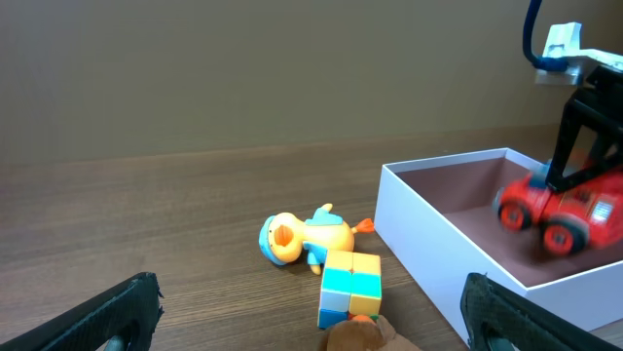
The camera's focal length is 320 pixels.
the brown plush horizontal side vs hand: right
the pastel cube near column 366, row 262 lateral side relative to the gripper: right
in-hand camera vertical offset from the gripper's centerline to the brown plush: down by 113 millimeters
the yellow duck toy lateral offset from jaws: right by 7 millimeters
gripper advance needed to reach the brown plush: 69 millimeters
